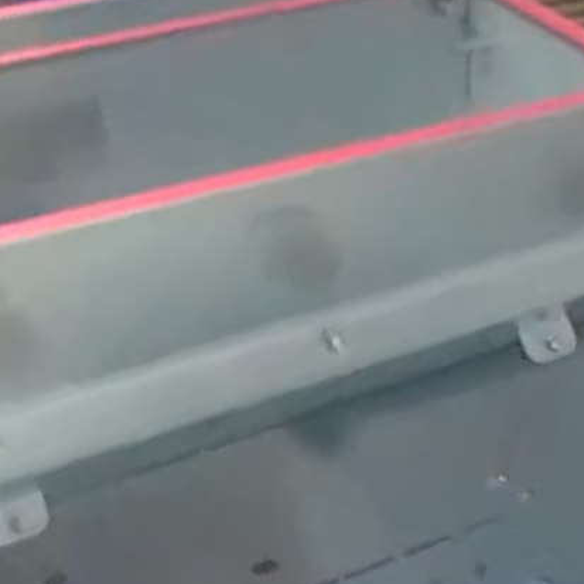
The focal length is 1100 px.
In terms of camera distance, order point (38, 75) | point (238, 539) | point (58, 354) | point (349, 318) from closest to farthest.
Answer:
point (349, 318)
point (238, 539)
point (58, 354)
point (38, 75)

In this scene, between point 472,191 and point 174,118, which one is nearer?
point 472,191

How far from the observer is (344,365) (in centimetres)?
31.1

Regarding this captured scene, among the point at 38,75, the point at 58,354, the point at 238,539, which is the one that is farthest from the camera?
the point at 38,75

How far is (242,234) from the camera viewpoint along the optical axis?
0.654m

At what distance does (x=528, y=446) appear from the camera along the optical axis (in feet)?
2.094

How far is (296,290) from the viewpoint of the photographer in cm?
69.1

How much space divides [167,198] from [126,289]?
6.1cm

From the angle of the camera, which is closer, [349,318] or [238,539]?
[349,318]

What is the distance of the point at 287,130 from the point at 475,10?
0.193m

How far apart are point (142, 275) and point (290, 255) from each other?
90 millimetres

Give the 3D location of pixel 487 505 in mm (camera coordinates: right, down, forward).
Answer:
(110, 120, 629)

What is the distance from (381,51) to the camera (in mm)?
934

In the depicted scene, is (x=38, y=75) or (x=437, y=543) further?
(x=38, y=75)

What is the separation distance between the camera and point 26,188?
0.923 metres

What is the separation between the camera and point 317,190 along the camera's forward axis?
65.2 centimetres

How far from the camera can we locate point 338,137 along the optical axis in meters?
0.978

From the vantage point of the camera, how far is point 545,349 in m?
0.390

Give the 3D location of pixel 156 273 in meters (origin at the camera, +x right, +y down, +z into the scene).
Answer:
(-0.081, -0.011, 0.660)

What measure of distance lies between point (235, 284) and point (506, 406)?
0.179m

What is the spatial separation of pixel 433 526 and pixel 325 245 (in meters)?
0.177

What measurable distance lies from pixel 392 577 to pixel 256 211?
21.9cm

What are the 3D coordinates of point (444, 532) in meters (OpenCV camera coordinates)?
(0.085, 0.133, 0.618)
